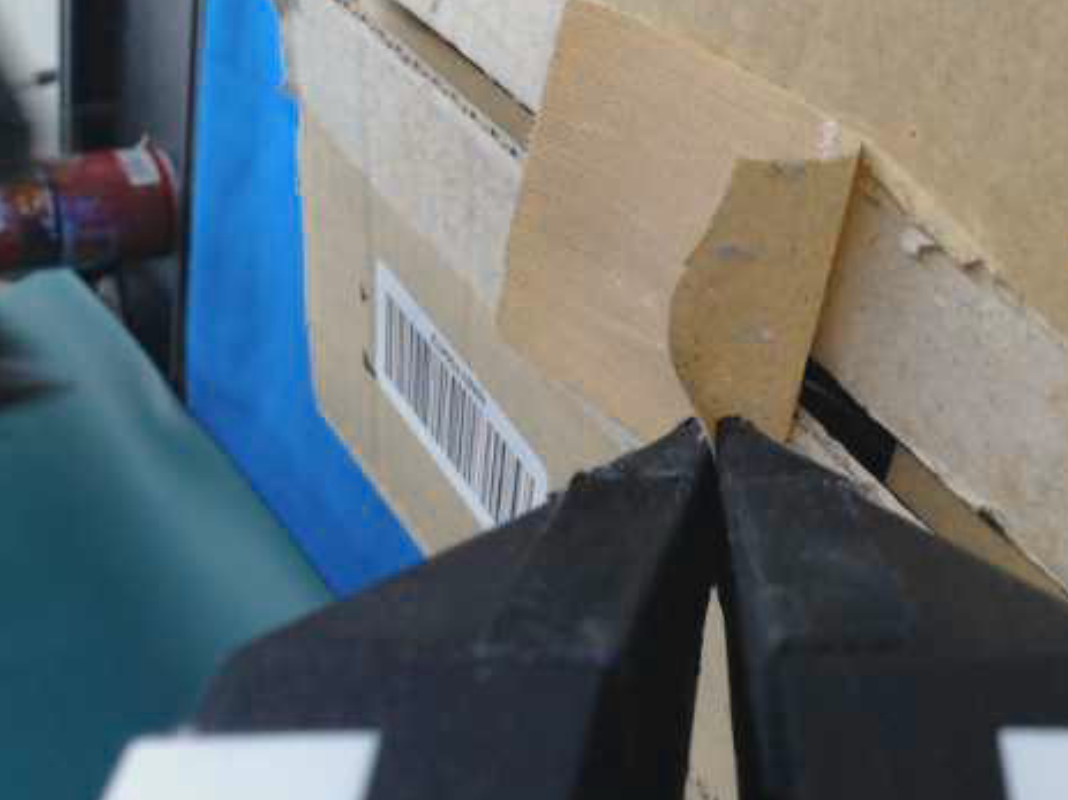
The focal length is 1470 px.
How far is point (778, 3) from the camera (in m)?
0.153
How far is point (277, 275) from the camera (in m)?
0.632
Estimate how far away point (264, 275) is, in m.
0.650
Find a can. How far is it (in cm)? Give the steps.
Pixel: (88, 210)
Opposite edges: (69, 157), (93, 268)
Span in pixels = √((93 − 69)² + (268 − 157)²) = 114 px
Physical span ≈ 6.1 cm
Distance from the camera = focal length × physical span / span in pixels = 1470 × 6.1 / 114 = 78.7 cm
